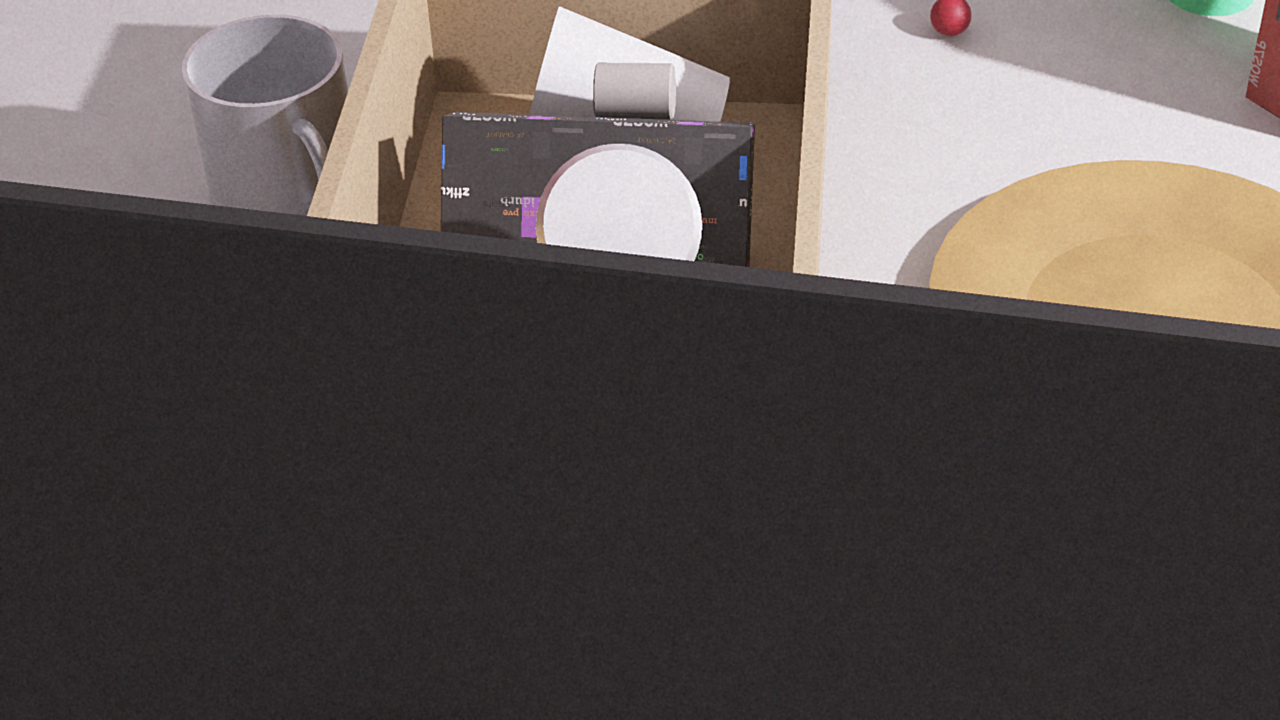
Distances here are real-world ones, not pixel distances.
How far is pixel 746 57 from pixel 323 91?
0.895 feet

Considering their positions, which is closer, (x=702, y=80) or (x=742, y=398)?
(x=742, y=398)

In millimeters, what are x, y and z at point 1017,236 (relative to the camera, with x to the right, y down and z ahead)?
(218, -71, 1231)

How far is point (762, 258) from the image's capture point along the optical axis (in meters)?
1.24

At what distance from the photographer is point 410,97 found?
1280 mm

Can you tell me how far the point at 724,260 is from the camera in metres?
1.17

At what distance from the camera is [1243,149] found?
4.273 feet

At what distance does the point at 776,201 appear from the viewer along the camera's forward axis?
4.177ft

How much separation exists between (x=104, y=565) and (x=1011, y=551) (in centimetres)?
25.5

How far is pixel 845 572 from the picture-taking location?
53.9 centimetres

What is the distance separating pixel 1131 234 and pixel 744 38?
0.868 ft

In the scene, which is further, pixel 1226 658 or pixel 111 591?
pixel 111 591

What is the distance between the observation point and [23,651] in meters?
0.64

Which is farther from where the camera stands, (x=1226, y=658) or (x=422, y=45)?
(x=422, y=45)

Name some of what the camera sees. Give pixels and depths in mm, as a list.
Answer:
- mug [269, 135]: 1206 mm
- cylinder [634, 90]: 1190 mm

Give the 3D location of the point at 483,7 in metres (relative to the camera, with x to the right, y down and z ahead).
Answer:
(-0.097, -0.217, 1.316)

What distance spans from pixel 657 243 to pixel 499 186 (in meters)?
0.13

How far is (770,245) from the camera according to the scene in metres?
1.24
